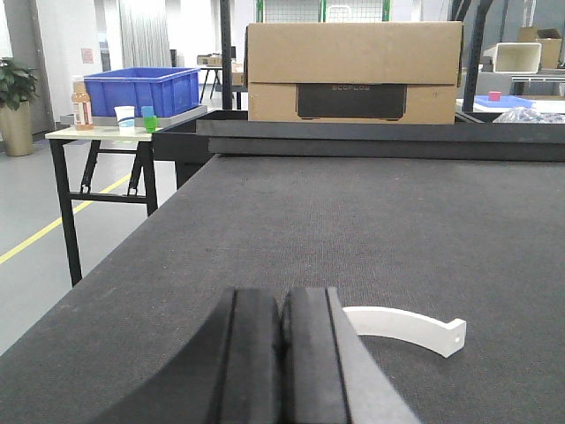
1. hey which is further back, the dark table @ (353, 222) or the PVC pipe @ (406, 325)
The dark table.
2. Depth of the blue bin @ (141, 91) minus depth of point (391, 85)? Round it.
59 cm.
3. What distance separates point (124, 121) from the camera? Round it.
154 cm.
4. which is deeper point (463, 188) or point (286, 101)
Point (286, 101).
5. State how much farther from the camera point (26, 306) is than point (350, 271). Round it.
137 cm.
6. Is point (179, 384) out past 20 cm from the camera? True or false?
False.
